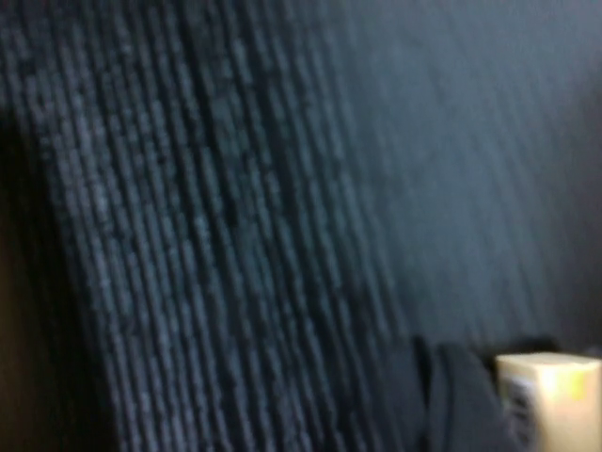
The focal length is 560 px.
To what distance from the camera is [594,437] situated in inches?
4.06

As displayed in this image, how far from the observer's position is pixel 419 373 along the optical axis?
0.10m
